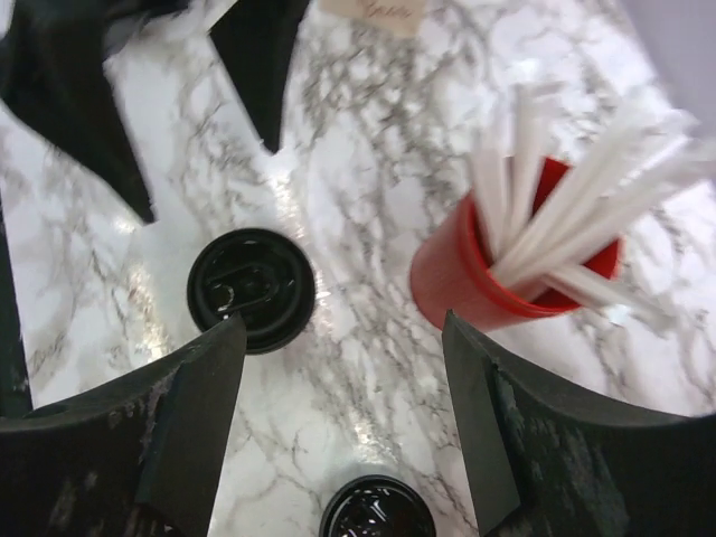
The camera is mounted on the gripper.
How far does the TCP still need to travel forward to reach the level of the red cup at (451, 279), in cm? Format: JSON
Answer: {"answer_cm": 11.6}
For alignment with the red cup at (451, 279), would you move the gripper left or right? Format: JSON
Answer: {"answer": "right"}
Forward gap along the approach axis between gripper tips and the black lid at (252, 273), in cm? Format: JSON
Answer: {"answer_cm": 10.9}
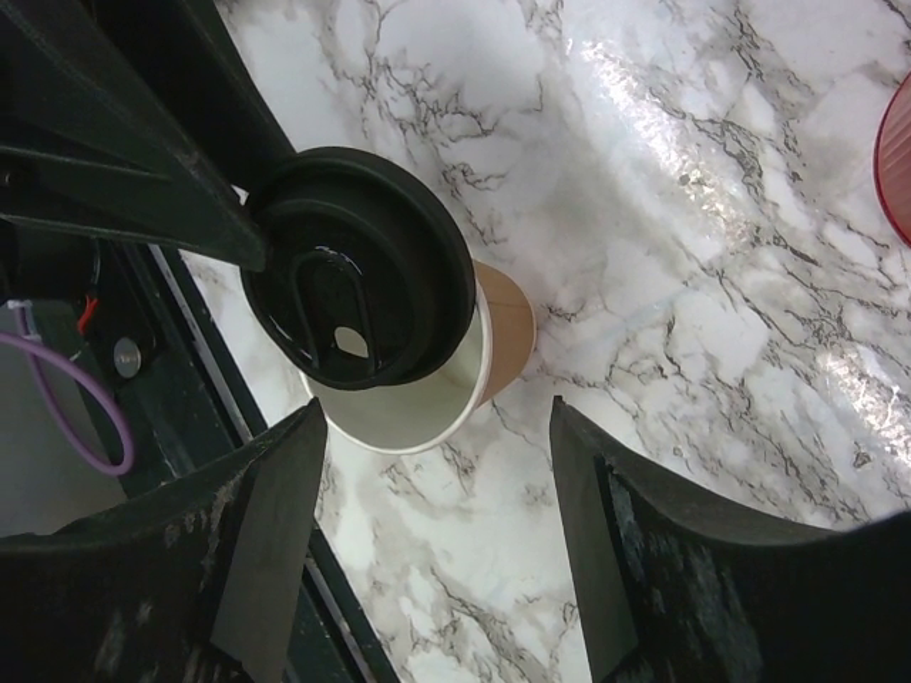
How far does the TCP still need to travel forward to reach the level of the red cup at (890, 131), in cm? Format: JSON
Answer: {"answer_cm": 11.4}
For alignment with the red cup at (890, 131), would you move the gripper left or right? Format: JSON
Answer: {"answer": "right"}
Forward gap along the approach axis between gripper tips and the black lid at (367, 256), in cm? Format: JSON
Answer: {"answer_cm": 4.9}
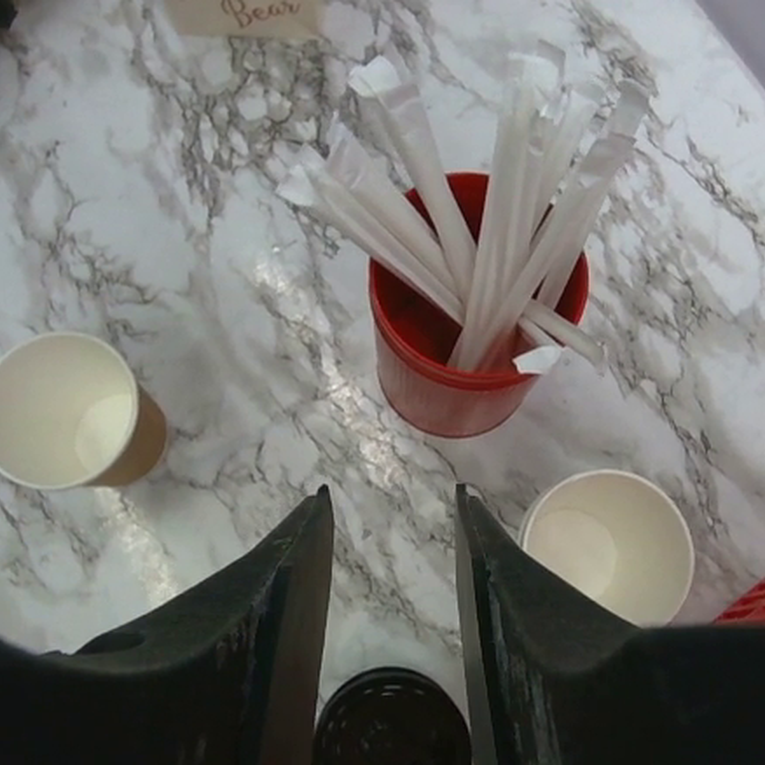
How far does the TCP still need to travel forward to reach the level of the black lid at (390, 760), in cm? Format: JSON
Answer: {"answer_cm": 2.5}
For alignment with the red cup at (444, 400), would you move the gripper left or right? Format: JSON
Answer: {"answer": "right"}
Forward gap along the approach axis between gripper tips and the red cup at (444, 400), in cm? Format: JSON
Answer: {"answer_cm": 16.5}
